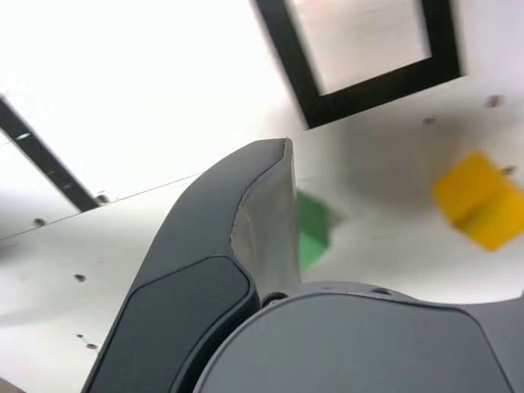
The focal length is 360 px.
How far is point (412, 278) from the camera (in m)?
0.302
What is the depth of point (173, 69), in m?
0.208
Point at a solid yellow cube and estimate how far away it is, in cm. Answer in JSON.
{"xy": [479, 201], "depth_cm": 21.1}
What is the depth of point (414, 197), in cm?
25.4
